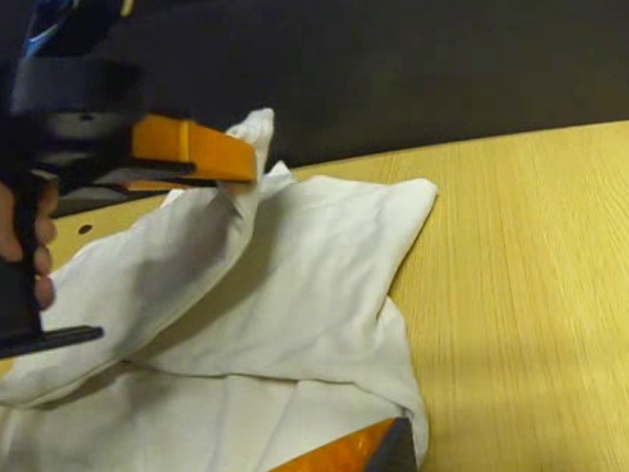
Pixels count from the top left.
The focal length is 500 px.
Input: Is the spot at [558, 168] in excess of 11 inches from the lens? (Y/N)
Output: Y
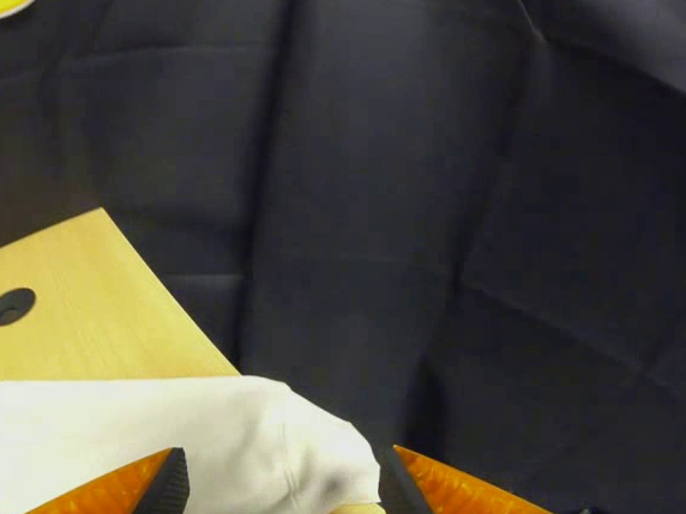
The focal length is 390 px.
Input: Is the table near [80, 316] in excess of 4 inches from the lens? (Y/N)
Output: Y
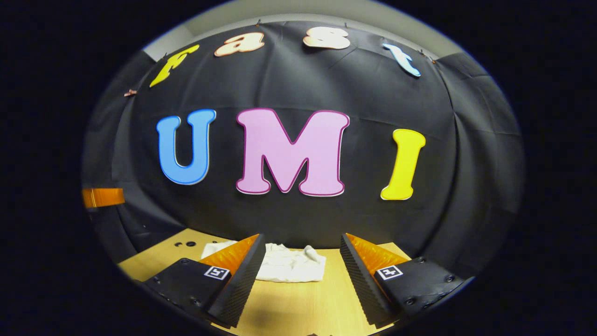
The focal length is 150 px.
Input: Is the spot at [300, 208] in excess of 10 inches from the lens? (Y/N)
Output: Y
